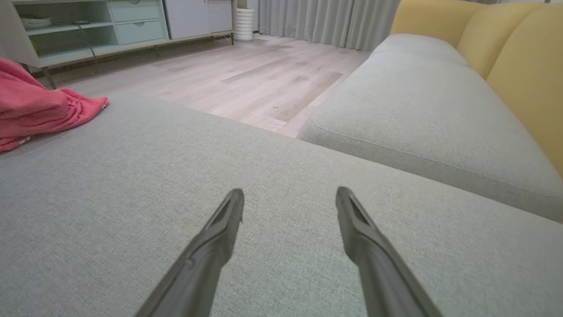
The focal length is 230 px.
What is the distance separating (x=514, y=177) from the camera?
1.309 ft

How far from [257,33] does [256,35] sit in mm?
201

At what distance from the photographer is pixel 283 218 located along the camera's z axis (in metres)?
0.23

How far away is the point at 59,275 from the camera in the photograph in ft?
0.57

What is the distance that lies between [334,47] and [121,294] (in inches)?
145.96

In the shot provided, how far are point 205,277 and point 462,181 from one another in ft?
1.67

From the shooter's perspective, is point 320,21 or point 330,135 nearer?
point 330,135

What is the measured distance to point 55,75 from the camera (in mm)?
1707

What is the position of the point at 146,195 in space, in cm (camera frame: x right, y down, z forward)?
(-14.6, 4.0, 24.5)

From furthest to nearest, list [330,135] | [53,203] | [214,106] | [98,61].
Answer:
[98,61] > [214,106] > [330,135] > [53,203]

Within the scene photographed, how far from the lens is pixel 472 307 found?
0.539 feet

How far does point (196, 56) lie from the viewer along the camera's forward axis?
236.9cm

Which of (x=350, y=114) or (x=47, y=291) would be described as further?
(x=350, y=114)

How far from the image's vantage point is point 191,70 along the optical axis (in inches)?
77.62

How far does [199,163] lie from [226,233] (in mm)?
234

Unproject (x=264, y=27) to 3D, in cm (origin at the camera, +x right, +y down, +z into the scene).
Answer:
(-27.6, -211.0, 384.8)

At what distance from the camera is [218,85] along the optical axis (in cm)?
171.3

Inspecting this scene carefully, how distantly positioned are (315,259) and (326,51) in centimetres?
328.6

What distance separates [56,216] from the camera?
219 mm

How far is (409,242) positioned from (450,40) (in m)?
2.62

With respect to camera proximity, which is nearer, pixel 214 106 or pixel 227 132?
pixel 227 132

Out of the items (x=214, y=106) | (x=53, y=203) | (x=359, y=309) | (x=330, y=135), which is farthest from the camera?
(x=214, y=106)

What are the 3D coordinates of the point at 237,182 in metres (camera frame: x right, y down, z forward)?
(-0.051, 0.028, 0.269)
